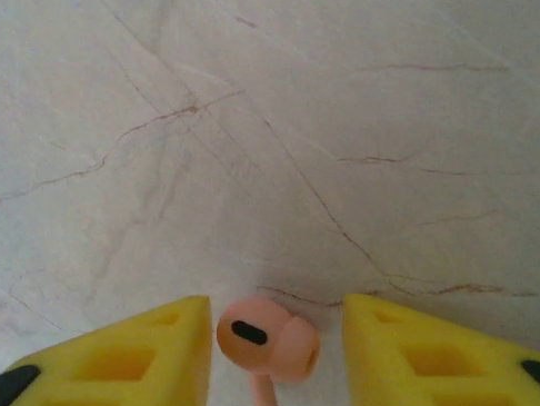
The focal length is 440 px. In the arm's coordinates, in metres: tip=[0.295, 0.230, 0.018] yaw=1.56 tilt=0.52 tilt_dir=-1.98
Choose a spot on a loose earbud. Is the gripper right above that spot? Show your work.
Loose earbud: pixel (267, 337)
Going straight down, the gripper lands at: (279, 314)
Offset right in the image: about -0.001 m
Offset up in the image: about -0.004 m
Image right, in the arm's axes = (cos(yaw), sin(yaw)) = (cos(1.56), sin(1.56)) = (0.011, 1.000)
Image up, in the arm's axes = (-sin(yaw), cos(yaw)) = (-1.000, 0.011)
Move = offset right * image right + offset up * image up = -0.001 * (0.011, 1.000) + (-0.004) * (-1.000, 0.011) = (0.004, -0.001) m
Goal = tip + move = (0.295, 0.230) + (0.004, -0.001) = (0.299, 0.229) m
Distance to move = sqrt(0.004^2 + (-0.001)^2) = 0.004 m
Lined up (within 0.02 m)? 0.004 < 0.02, so yes
